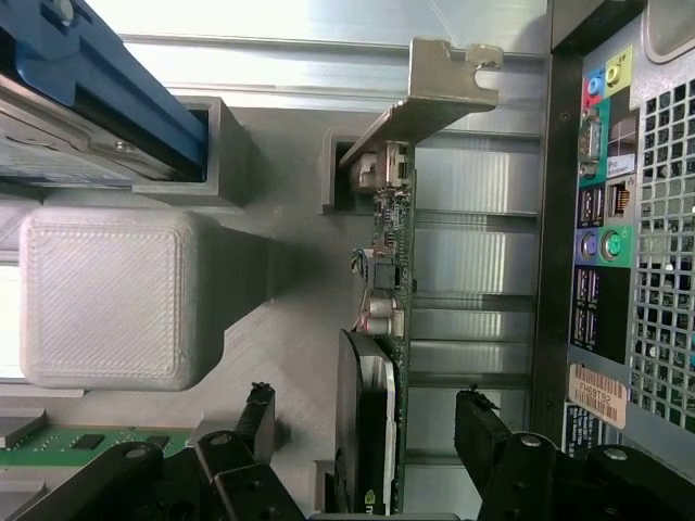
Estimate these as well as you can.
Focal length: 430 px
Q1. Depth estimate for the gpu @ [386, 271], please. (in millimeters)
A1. 135 mm

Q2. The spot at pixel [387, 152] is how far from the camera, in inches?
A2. 5.0 in

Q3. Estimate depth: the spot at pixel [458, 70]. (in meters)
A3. 0.084 m

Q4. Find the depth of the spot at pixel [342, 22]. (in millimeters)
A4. 207 mm

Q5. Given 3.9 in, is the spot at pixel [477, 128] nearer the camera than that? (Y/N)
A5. N

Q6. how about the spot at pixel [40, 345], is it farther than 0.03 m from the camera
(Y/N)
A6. Y

